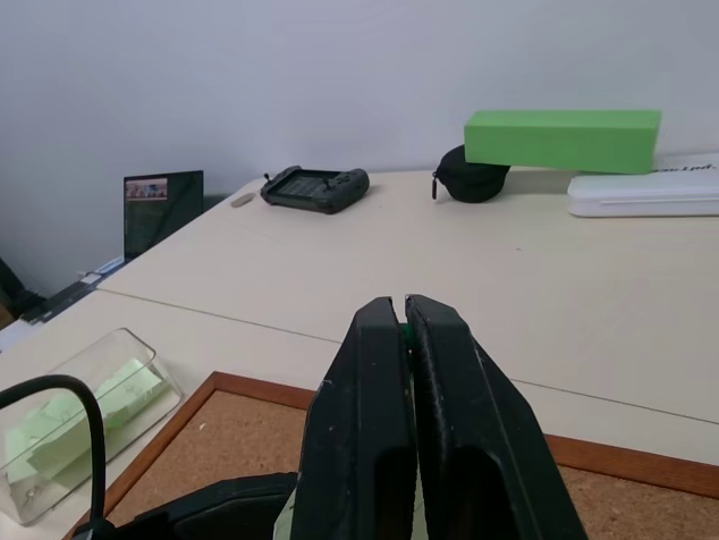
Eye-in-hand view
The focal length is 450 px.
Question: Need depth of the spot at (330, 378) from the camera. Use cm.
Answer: 7.1 centimetres

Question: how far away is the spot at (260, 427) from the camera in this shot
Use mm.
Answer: 332 millimetres

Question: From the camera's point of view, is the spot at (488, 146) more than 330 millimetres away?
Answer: yes

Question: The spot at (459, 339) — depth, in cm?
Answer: 7.4 centimetres

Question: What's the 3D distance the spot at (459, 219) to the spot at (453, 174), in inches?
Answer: 2.3 inches

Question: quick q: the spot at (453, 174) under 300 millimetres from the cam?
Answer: no

